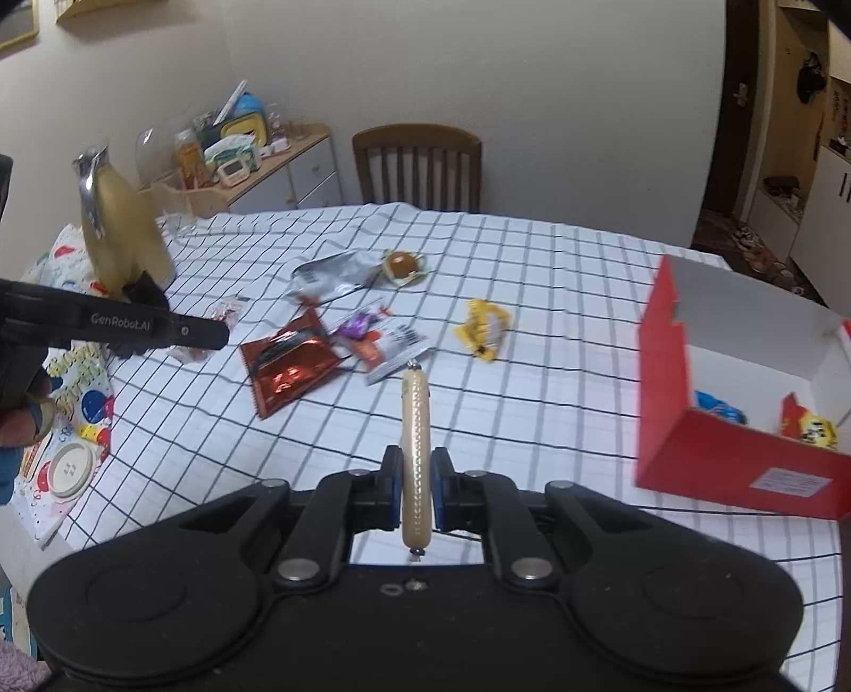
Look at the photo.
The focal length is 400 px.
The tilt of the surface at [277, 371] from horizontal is 47 degrees.
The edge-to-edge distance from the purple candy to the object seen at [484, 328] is 91 mm.
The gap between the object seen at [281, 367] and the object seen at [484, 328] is 130 mm.
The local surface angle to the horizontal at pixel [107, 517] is 0 degrees.
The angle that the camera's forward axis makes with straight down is 46 degrees.
